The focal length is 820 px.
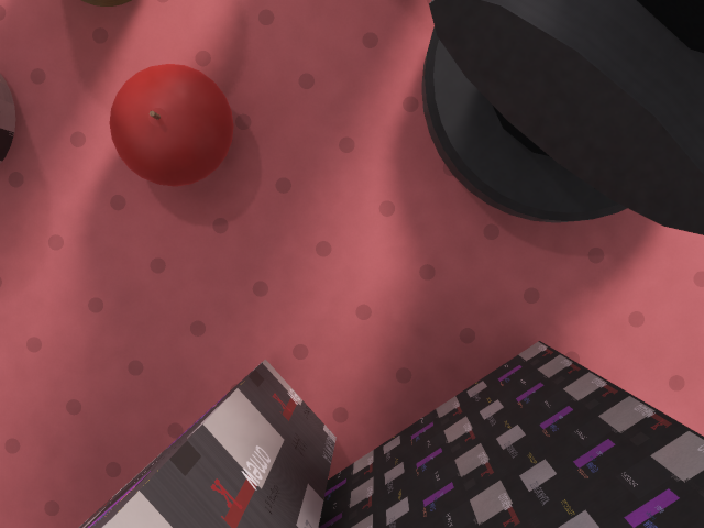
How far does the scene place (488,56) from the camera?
250mm

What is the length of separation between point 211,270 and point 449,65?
0.538ft

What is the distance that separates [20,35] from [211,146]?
13.7cm

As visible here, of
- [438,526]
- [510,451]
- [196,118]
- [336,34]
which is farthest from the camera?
[336,34]

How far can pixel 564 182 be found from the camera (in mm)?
400

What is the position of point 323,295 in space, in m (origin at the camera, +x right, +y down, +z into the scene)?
(-0.015, 0.017, 0.440)

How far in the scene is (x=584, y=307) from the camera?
436 millimetres

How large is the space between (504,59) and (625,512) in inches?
5.12

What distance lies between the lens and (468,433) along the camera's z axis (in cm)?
35.7

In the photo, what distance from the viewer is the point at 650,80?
0.639 ft

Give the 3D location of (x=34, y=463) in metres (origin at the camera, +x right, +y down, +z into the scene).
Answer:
(-0.173, 0.109, 0.446)

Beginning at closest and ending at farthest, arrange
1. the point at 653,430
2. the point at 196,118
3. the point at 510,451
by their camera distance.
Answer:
the point at 653,430 < the point at 510,451 < the point at 196,118

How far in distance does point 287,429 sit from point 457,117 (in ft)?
0.558

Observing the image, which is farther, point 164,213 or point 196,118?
point 164,213

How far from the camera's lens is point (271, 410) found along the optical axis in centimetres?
36.9

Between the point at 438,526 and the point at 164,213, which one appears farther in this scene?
the point at 164,213

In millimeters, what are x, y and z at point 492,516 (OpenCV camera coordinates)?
(44, 79, 256)

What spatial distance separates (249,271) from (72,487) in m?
0.153

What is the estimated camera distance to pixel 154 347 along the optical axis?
1.453 feet

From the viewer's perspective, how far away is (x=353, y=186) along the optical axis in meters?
0.438

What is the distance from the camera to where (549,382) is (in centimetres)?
35.3

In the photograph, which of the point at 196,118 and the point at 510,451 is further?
the point at 196,118

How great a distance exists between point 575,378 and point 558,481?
91mm
